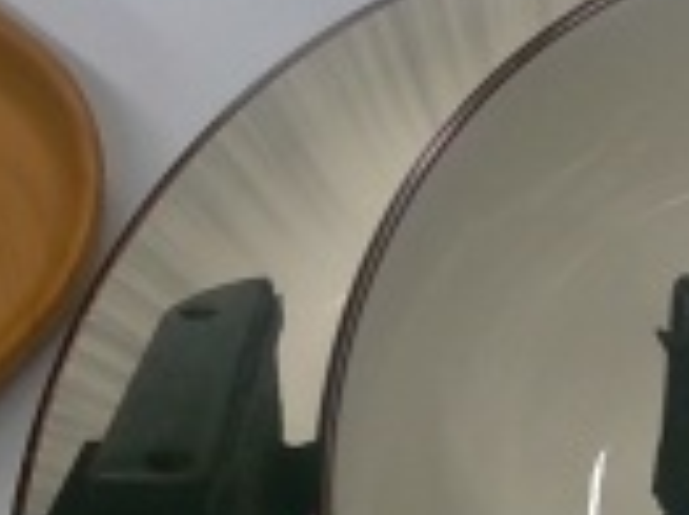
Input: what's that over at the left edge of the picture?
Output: a round wooden dish or tray
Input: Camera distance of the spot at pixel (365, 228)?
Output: Approximately 161 millimeters.
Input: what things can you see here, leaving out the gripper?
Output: a striped-rim plate, a plain off-white dish with a dark rim, and part of a round brown wooden dish on a pale surface.
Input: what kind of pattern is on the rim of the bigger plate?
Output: soft grey radiating stripes
